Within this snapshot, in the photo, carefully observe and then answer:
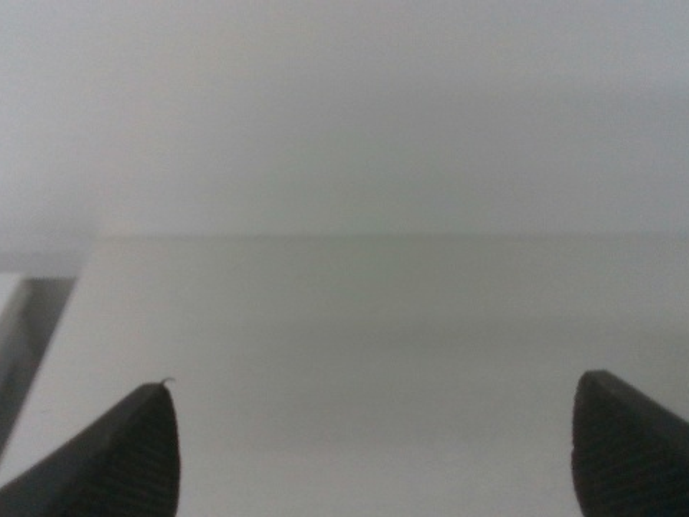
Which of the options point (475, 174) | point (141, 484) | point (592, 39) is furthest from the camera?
point (475, 174)

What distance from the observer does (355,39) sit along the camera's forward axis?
585 millimetres

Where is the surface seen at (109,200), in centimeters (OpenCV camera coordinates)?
(-24.0, -5.9, 67.3)

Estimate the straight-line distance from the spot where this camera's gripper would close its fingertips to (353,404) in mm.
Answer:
426

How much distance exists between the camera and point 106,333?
59.1 centimetres

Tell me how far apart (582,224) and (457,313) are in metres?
0.208

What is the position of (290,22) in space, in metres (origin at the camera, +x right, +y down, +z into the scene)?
(-0.047, -0.207, 0.573)

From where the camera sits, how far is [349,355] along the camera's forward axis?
0.576m

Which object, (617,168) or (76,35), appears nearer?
(76,35)

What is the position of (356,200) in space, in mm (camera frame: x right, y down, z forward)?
(13, -62, 687)

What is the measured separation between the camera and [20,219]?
2.231ft

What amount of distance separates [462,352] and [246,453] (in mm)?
210

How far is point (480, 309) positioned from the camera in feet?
2.057

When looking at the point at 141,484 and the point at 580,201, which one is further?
the point at 580,201

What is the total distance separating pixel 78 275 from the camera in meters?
0.725

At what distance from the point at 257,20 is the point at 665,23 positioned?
1.208ft

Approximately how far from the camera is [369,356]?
1.887 ft

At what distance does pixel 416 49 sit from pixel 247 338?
30.5cm

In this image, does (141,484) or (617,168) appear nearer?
(141,484)

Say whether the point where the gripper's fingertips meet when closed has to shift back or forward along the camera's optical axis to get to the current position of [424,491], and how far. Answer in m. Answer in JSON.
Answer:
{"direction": "forward", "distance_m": 0.355}

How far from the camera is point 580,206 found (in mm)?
707

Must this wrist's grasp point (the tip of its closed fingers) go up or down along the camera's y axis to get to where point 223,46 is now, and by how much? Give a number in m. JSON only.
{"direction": "up", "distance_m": 0.217}

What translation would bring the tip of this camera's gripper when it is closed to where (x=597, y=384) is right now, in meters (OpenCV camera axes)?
(0.036, -0.008, -0.011)

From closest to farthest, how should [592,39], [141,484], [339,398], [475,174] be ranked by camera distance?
[141,484]
[339,398]
[592,39]
[475,174]

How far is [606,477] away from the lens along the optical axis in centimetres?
10.4

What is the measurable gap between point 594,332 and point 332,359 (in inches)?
9.79

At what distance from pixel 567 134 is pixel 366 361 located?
309 mm
